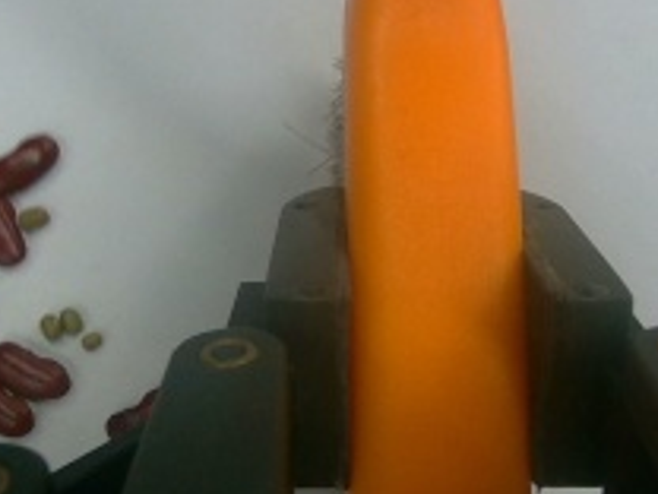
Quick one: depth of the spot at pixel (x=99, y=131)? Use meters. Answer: 0.16 m.
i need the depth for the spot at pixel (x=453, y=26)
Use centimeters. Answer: 8 cm.
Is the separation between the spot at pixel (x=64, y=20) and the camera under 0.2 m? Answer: Yes.
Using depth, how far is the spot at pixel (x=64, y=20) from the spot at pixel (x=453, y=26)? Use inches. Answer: 5 in.
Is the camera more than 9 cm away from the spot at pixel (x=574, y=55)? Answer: Yes.
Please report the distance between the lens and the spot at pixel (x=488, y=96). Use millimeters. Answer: 76 mm.
